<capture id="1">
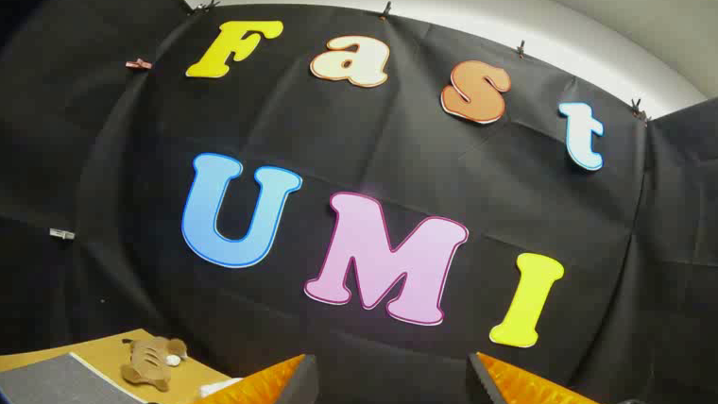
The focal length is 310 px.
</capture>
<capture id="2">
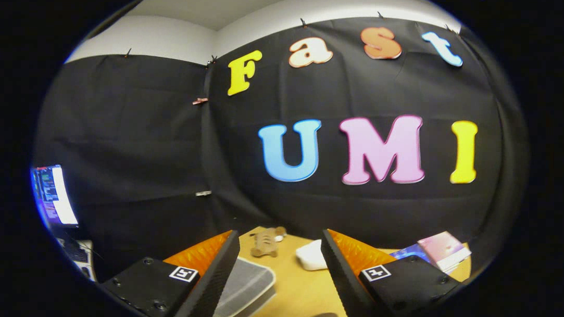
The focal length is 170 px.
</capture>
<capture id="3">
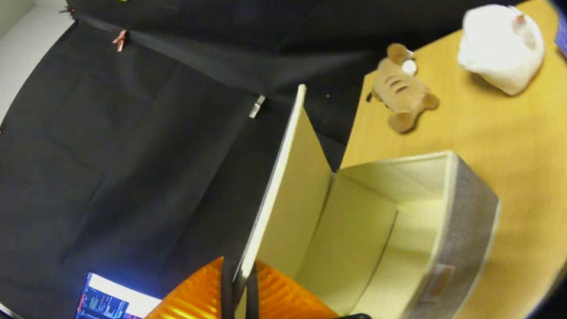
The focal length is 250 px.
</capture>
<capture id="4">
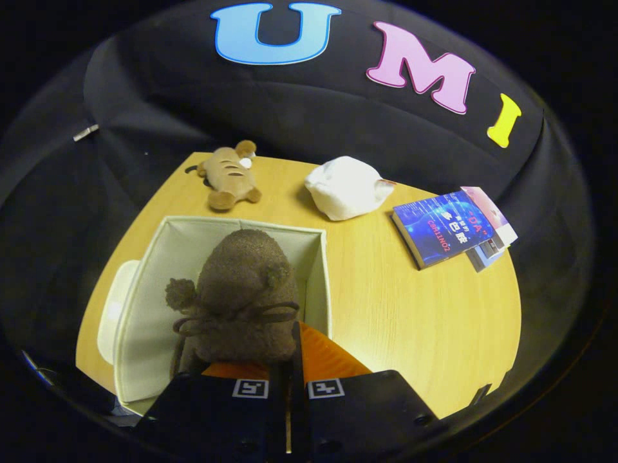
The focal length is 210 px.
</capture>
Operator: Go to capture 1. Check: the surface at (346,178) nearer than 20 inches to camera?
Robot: No.
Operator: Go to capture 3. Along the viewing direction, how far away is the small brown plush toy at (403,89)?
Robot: 18.6 inches.
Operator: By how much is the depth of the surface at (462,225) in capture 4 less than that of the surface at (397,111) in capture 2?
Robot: 5.9 inches.
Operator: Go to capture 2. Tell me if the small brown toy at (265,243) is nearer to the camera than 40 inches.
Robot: Yes.
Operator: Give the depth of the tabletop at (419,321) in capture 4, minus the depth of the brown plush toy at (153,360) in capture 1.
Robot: -7.3 inches.
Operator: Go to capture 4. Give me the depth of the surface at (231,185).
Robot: 16.9 inches.
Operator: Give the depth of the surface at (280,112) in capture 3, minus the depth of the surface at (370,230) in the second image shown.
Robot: 16.0 inches.
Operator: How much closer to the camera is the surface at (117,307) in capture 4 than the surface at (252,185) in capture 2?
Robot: 31.7 inches.
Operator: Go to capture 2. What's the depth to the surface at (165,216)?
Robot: 33.3 inches.
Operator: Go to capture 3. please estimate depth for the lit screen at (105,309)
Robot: 23.1 inches.
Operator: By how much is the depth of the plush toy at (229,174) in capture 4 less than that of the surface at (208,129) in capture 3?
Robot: 21.5 inches.
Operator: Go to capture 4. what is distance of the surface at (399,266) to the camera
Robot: 16.5 inches.
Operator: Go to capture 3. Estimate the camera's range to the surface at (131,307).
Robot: 25.6 inches.
